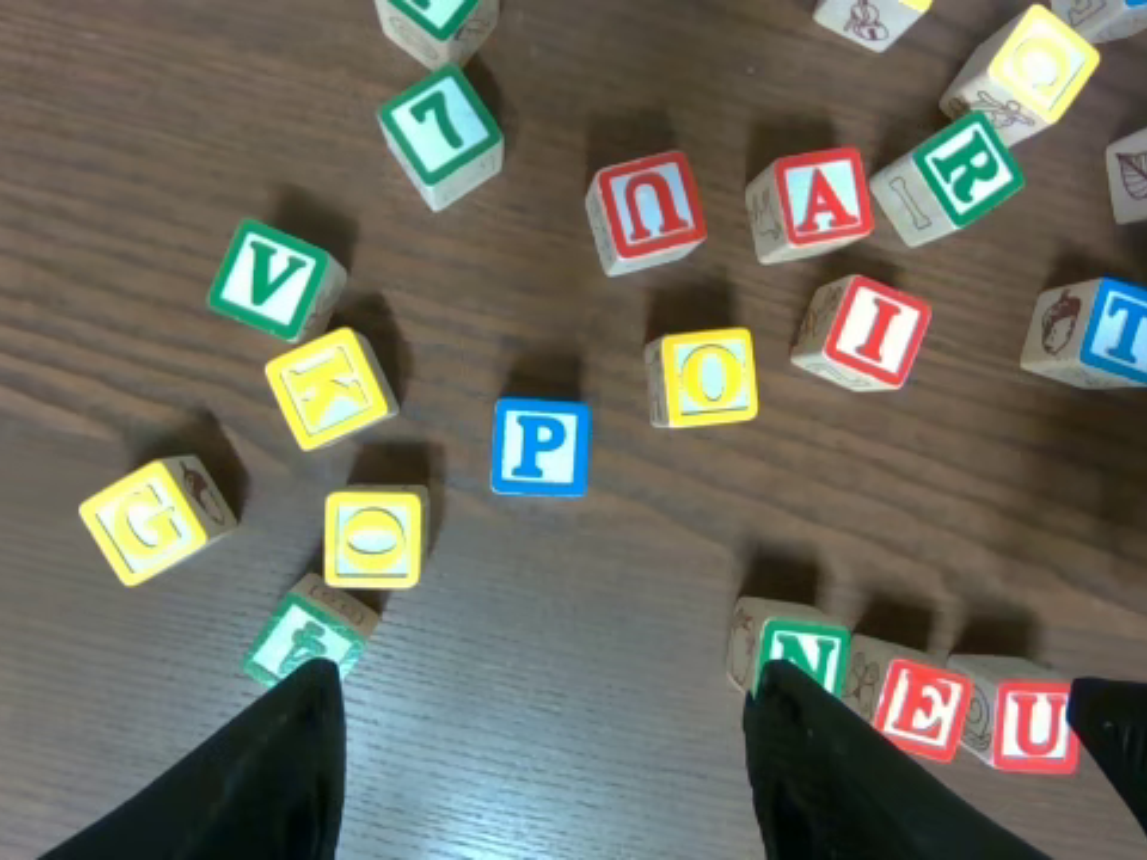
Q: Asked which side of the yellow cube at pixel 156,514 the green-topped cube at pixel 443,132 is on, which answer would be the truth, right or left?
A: Right
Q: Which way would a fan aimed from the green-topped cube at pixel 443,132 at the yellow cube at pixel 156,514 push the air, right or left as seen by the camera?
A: Left
